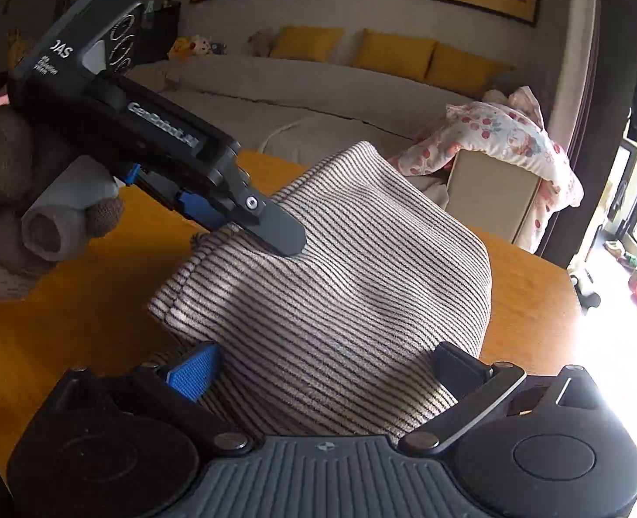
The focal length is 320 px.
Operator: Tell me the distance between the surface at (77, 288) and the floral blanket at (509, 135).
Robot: It comes to 859 mm.
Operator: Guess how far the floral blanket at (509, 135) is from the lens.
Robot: It's roughly 654 mm from the lens.
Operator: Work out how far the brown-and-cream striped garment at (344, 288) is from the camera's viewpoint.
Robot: Roughly 158 mm.
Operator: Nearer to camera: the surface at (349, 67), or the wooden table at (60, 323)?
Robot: The wooden table at (60, 323) is closer to the camera.
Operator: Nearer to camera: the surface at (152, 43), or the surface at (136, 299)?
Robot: That would be the surface at (136, 299).
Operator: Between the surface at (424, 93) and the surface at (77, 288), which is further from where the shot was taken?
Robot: Farther: the surface at (424, 93)
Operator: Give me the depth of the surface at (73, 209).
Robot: Roughly 132 mm.
